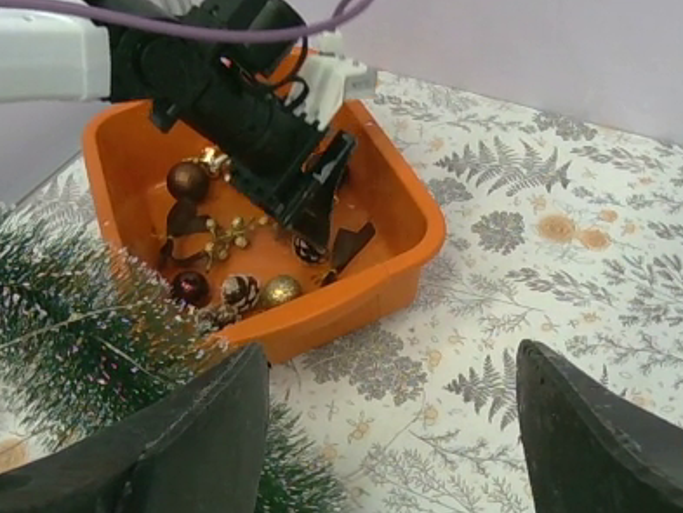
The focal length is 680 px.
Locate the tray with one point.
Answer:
[391,259]

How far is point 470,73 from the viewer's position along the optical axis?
33.84 inches

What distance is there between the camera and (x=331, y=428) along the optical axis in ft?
1.954

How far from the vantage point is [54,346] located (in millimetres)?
318

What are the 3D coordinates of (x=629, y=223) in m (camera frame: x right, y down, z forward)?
(0.303, -0.035, 0.693)

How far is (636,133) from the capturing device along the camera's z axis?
0.781m

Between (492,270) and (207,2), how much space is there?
1.190ft

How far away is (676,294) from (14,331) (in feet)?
1.845

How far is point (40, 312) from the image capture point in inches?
12.27

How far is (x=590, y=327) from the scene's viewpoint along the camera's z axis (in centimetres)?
61.9

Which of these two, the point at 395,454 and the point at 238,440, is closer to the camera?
the point at 238,440

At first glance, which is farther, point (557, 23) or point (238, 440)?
point (557, 23)

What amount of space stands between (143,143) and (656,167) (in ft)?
1.915

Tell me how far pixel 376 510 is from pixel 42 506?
0.513m

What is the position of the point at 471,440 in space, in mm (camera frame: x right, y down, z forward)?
(111, 156, 566)

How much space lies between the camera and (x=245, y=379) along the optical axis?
0.128 m

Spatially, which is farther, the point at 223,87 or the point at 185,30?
the point at 223,87

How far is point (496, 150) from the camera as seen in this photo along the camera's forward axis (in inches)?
31.47
